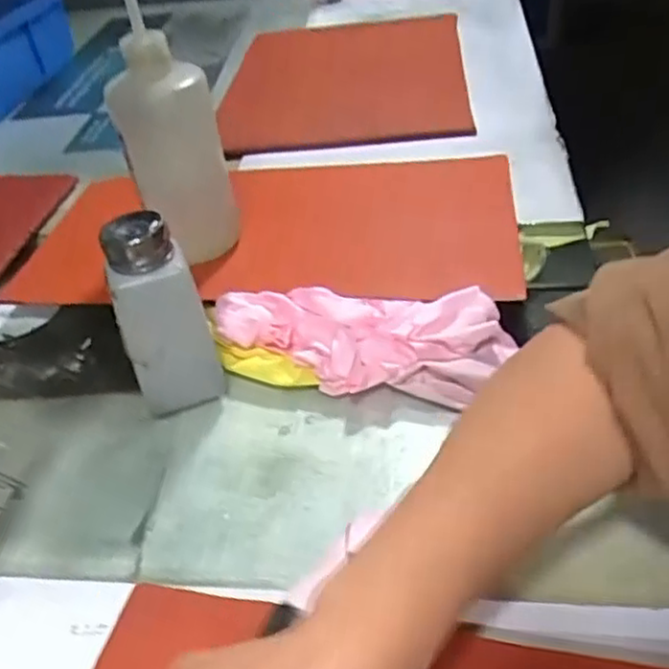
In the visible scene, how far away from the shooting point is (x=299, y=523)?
1.307 feet

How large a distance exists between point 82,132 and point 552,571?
0.673 m

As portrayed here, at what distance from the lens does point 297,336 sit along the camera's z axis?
1.609 ft

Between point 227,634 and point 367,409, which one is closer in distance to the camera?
point 227,634

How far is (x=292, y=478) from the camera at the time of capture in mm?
425

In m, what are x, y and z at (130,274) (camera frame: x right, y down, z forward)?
(-0.121, -0.036, 0.422)

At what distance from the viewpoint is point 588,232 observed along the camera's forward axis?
554mm

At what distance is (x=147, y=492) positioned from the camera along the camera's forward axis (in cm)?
44.0

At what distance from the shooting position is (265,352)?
0.495 metres

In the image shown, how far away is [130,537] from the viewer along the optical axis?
0.414m

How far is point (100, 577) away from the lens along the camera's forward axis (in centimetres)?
38.1

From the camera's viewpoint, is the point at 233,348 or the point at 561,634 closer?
the point at 561,634

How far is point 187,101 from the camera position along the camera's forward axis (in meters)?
0.512

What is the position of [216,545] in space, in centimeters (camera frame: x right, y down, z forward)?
(-6.5, 11.7, 39.4)

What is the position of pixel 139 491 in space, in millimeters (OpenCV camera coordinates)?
(-121, 98, 443)

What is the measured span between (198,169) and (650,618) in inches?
16.35

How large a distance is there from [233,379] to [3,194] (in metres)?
0.376

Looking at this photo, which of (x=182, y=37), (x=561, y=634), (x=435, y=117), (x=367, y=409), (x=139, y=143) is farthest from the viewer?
(x=182, y=37)

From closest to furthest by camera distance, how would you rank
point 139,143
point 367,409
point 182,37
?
1. point 367,409
2. point 139,143
3. point 182,37

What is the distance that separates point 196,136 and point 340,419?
0.238 m

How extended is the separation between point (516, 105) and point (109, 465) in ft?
2.933

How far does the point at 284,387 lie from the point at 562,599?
0.221m

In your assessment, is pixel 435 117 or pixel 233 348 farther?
pixel 435 117
